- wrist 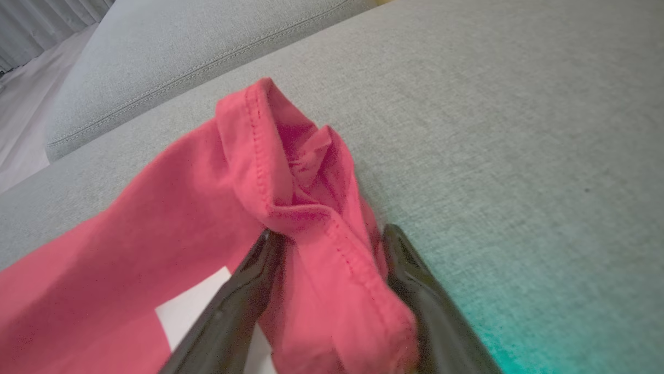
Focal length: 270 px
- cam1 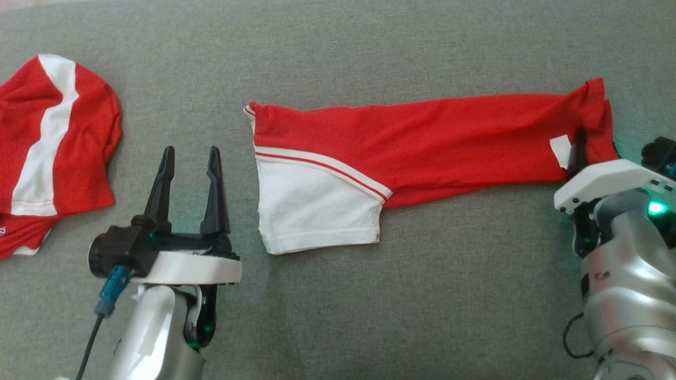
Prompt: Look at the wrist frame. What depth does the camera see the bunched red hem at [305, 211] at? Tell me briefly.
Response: About 89 mm from the camera.

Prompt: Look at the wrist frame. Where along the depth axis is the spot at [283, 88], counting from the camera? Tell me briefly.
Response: It's roughly 188 mm from the lens.

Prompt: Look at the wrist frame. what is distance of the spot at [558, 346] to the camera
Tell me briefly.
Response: The camera is 70 mm from the spot at [558, 346].

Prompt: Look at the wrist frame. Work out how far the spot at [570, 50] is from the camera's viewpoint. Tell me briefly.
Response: Its depth is about 150 mm.

